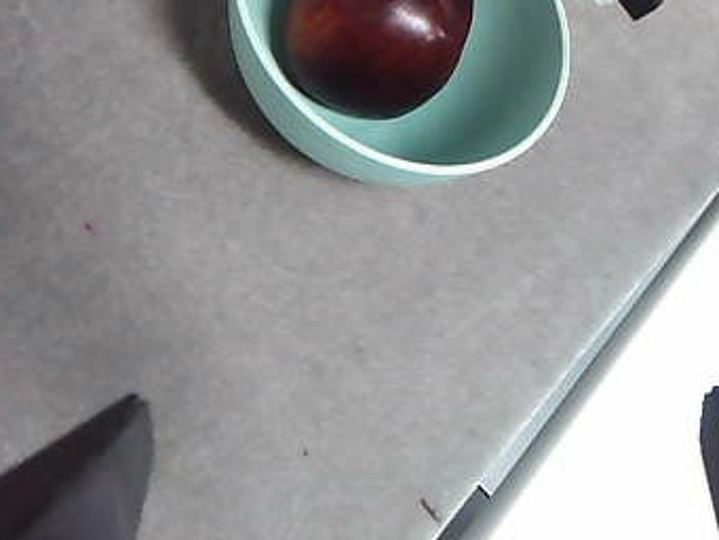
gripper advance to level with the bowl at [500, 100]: 8.8 inches.
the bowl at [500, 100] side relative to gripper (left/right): Right.
